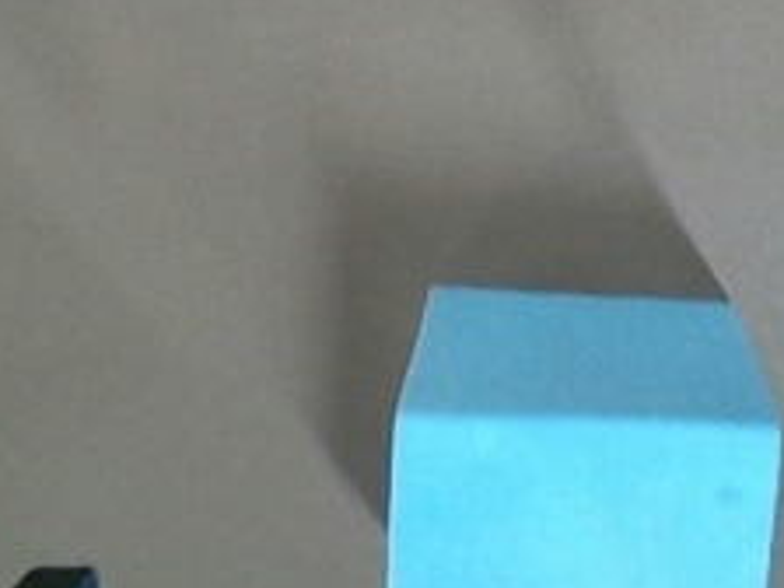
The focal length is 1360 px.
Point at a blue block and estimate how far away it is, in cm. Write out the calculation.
Position in the image: (582, 530)
Endpoints: (390, 524), (771, 541)
Apparent size = √((771 - 390)² + (541 - 524)²) = 381 px
Real size ≈ 6.0 cm
Depth = focal length · real size / apparent size = 1360 · 6.0 / 381 = 21.4 cm
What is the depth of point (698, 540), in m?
0.213
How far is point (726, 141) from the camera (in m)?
0.256
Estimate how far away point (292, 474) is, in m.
0.269
